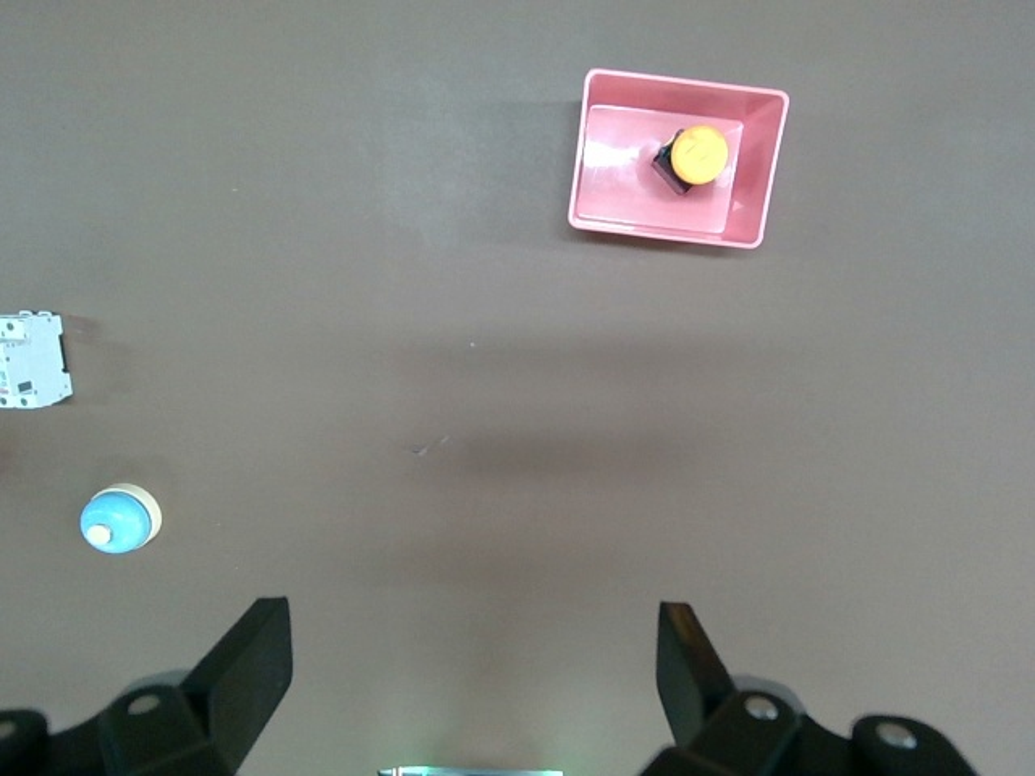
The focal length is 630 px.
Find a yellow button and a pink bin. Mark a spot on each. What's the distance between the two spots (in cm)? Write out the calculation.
Yellow button: at (699, 149), depth: about 43.4 cm
Pink bin: at (634, 112), depth: about 50.2 cm
Difference across the image: about 6.5 cm
Depth difference = 50.2 - 43.4 = 6.8 cm
Total distance = sqrt(difference across the image^2 + depth difference^2) = sqrt(6.5^2 + 6.8^2) = 9.4 cm
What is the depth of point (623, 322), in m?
0.54
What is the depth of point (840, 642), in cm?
61.9
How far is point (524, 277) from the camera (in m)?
0.54
